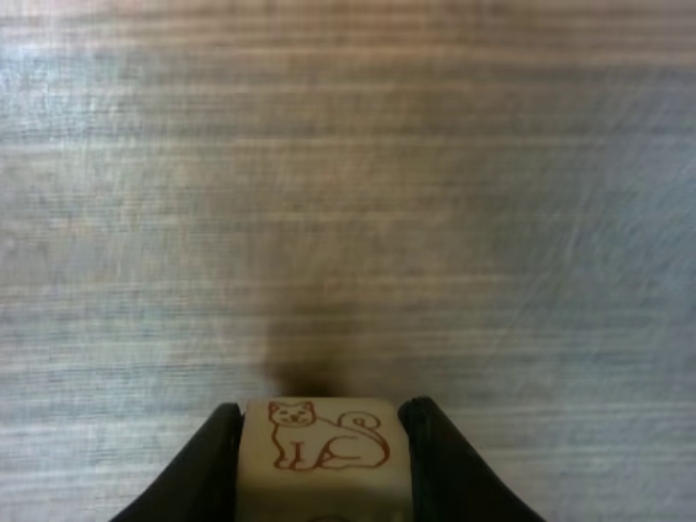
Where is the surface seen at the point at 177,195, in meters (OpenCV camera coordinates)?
(-0.037, -0.014, 0.100)

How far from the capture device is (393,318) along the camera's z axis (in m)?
0.111

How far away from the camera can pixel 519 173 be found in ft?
0.343

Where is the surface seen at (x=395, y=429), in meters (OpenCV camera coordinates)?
(0.009, 0.031, 0.087)

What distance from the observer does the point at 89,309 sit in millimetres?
105

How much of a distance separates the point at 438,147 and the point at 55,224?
85mm

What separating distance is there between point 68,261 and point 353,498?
3.09 inches

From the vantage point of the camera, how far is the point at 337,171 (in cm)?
10.2

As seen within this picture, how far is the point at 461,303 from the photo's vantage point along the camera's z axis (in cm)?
11.1

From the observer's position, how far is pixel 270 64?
0.314ft

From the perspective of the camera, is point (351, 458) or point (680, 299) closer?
point (351, 458)

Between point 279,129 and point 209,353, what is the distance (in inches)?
2.11

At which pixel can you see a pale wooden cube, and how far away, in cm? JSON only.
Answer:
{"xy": [326, 445], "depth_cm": 8.1}

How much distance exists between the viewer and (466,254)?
0.355 feet

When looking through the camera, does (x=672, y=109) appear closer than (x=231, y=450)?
No

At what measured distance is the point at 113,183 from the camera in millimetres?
99

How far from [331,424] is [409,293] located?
36 mm
